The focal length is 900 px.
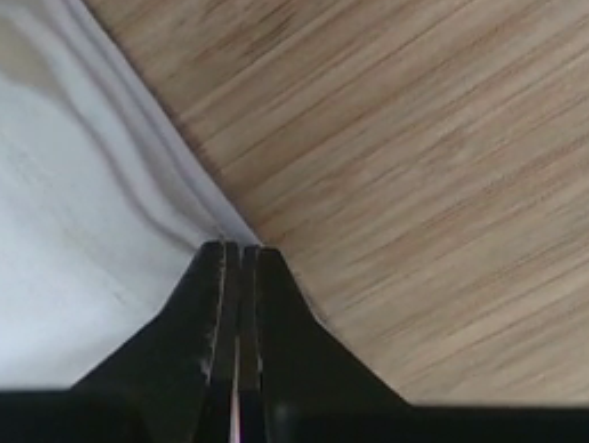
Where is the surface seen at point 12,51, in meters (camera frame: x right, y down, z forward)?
(-0.043, -0.026, 0.132)

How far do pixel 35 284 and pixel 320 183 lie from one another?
5.3 cm

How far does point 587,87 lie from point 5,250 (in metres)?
0.097

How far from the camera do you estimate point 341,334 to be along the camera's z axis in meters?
0.162

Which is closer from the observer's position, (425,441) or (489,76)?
(425,441)

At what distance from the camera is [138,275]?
152 millimetres

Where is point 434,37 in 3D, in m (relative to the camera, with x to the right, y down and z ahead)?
(0.021, -0.027, 0.131)

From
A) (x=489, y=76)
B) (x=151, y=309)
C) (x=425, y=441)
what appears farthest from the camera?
(x=151, y=309)

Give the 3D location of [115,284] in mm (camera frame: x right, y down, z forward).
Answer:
(-31, 11, 154)

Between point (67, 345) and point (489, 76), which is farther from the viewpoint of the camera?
point (67, 345)

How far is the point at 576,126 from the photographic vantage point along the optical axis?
0.137m

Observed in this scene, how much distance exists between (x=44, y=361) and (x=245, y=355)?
0.265 feet

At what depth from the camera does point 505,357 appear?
161 millimetres

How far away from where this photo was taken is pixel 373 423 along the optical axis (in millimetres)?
35

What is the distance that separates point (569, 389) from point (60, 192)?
9.5cm

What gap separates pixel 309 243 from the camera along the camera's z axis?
152 mm

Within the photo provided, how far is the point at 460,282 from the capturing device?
0.503 ft

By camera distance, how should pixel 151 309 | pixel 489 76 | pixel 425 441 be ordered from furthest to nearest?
pixel 151 309 > pixel 489 76 > pixel 425 441

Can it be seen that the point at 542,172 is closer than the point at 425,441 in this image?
No

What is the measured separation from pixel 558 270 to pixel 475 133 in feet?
0.095

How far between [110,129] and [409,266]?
0.179 ft

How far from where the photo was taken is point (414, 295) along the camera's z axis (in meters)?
0.156

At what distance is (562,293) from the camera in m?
0.152
